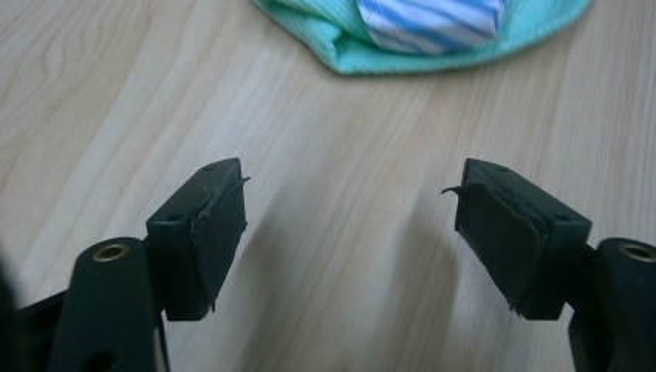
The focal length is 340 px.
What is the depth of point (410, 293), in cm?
10.5
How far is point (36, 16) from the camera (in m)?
0.15
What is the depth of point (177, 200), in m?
0.07
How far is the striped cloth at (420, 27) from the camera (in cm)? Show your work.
Physical span: about 4.5 cm
Edges: (367, 27), (498, 27)
Apparent span = 498 - 367 = 131 px
Depth = focal length * physical span / apparent span = 340 * 4.5 / 131 = 11.7 cm
